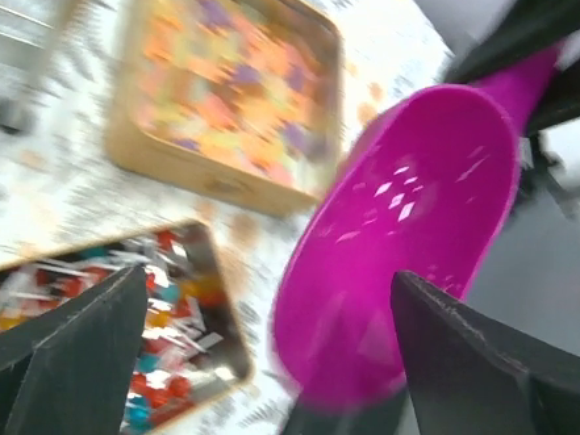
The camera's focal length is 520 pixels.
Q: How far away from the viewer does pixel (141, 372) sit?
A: 330 millimetres
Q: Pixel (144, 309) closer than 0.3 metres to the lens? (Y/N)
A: Y
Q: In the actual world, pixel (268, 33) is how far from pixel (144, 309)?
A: 374 millimetres
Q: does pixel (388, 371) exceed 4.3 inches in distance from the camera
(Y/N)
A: Y
